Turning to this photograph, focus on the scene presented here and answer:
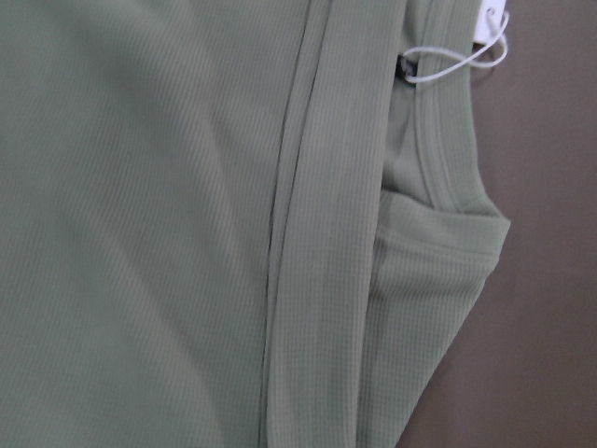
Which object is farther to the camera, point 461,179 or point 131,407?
point 461,179

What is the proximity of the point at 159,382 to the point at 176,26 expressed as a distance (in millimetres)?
171

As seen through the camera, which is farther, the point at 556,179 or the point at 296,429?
the point at 556,179

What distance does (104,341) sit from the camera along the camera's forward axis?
19.0 cm

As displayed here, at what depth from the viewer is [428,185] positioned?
0.211m

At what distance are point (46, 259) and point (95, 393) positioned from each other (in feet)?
0.208

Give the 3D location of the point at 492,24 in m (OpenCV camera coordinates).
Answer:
(0.102, -0.105, 0.228)

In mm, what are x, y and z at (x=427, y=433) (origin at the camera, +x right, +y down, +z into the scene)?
(57, 94, 192)

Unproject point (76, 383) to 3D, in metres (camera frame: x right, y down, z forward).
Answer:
(-0.096, 0.069, 0.186)

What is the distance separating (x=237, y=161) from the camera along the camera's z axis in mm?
207

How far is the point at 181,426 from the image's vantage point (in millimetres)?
186

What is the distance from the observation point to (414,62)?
0.221m

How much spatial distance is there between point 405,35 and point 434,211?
94mm

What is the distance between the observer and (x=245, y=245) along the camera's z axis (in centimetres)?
20.1

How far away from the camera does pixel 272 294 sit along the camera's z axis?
198mm

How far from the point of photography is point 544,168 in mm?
216

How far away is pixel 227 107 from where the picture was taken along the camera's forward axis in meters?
0.212

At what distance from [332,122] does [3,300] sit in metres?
0.171

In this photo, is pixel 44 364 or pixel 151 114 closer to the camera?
pixel 44 364

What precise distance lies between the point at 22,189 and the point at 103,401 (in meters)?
0.103

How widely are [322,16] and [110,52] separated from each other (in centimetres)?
10.8
